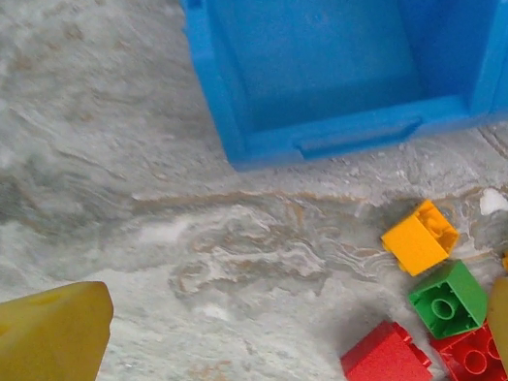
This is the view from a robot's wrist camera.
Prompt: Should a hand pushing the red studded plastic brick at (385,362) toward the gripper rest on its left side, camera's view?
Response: no

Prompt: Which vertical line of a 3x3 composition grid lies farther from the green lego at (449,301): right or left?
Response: left

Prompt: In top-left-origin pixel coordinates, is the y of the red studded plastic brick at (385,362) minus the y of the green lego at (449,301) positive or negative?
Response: positive

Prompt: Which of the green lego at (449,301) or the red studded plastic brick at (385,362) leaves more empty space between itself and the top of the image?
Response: the red studded plastic brick

